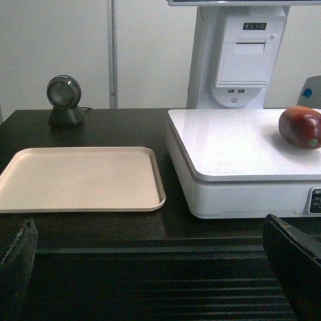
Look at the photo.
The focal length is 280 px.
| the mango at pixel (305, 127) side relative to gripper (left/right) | right |
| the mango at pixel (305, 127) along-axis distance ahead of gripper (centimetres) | 30.0 |
